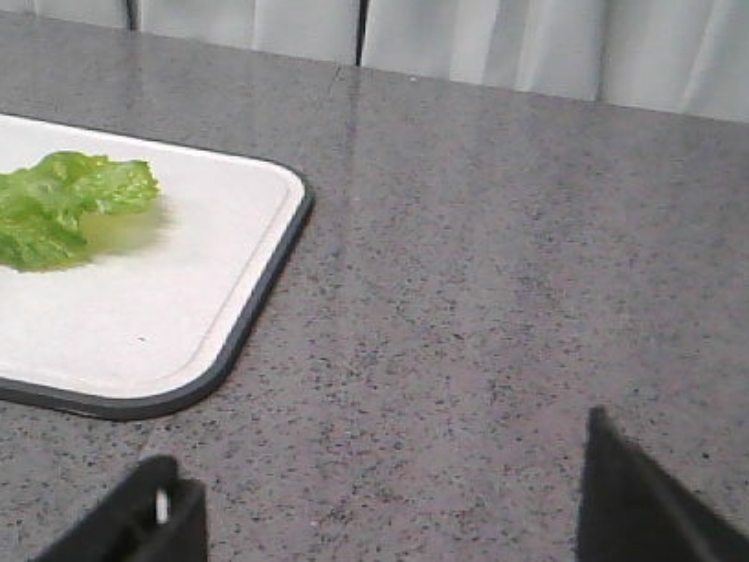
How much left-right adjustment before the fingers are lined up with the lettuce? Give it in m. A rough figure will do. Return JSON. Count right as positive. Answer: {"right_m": -0.19}
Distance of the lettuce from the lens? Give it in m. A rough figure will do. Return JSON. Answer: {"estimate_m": 0.47}
